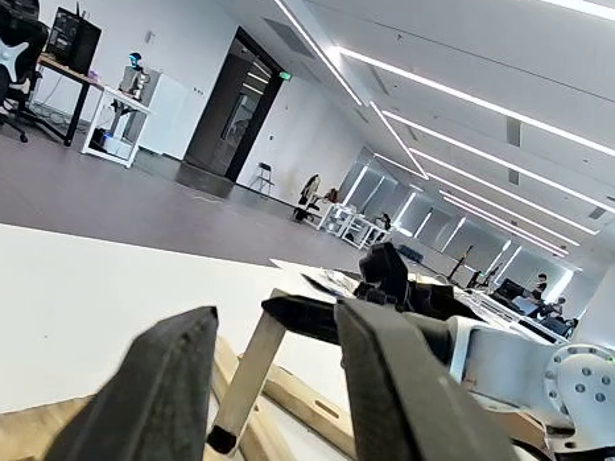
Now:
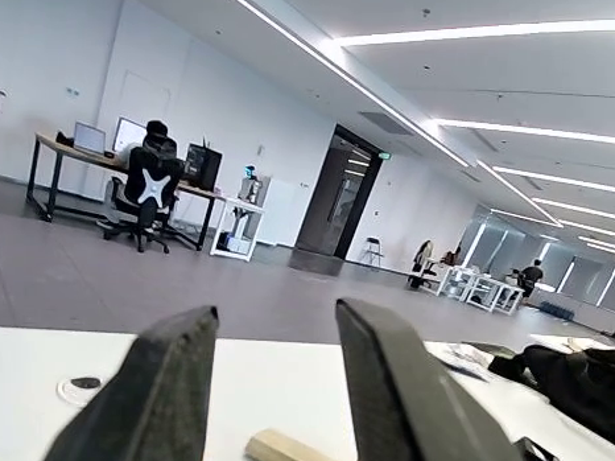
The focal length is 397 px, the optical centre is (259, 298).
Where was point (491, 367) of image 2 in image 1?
[357, 292]
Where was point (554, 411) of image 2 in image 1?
hidden
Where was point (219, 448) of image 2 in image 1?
[85, 351]
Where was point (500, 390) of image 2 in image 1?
hidden
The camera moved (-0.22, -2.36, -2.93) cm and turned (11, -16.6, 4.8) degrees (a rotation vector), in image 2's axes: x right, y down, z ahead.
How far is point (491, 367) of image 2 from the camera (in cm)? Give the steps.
Match in image 1: (357, 292)
Lens distortion: small
With the camera's turn undone = (357, 292) rotated by (-11, 16.6, -4.8) degrees = (498, 359)
Disparity in y = 359 - 367 = -8 px, too small to triangulate
Estimated depth: about 96.6 cm
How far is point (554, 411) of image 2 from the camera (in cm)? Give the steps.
Match in image 1: hidden, so can't triangulate
Estimated depth: about 85.9 cm
